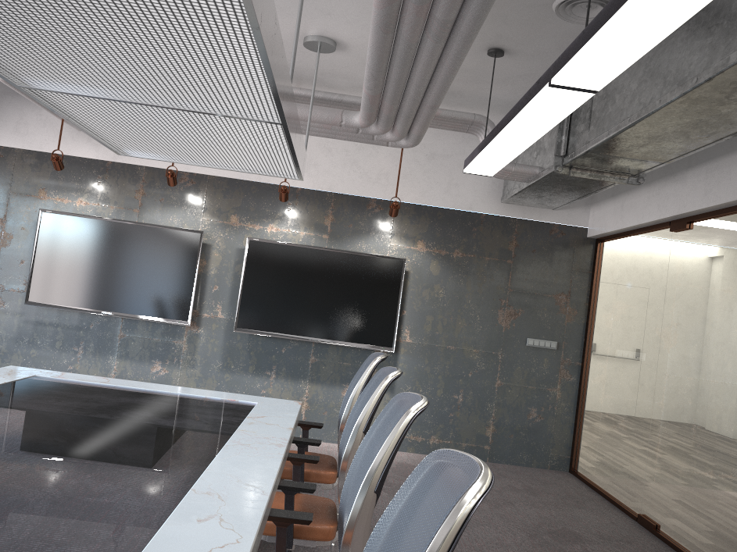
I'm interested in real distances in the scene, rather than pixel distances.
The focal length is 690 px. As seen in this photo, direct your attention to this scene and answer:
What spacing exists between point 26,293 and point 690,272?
19.7 feet

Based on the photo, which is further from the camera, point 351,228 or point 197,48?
point 351,228

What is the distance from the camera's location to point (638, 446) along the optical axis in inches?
225

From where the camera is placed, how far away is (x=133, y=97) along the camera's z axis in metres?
3.46

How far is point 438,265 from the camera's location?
282 inches

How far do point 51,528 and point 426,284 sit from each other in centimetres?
550

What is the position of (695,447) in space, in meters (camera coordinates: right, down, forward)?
(2.29, 1.20, 4.84)

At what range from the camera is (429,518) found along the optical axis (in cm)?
127

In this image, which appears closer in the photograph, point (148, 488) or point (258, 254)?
point (148, 488)

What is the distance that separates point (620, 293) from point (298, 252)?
3.14 metres

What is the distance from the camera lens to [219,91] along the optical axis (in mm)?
3141

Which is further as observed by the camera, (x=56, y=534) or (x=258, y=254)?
(x=258, y=254)

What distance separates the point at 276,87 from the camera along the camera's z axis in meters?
2.88

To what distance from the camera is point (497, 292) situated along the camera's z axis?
717 centimetres

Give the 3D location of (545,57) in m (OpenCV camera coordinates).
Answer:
(1.26, -1.56, 4.90)

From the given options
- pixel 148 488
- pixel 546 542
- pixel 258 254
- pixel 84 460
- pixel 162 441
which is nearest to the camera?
pixel 148 488

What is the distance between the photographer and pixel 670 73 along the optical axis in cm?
357

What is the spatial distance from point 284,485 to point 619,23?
2.19m

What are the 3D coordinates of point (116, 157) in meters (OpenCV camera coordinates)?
(-2.55, -1.20, 7.04)

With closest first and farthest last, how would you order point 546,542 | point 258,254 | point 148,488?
point 148,488 < point 546,542 < point 258,254

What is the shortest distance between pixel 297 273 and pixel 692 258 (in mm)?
3617

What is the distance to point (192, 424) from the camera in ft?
11.3

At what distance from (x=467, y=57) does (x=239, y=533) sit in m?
4.05
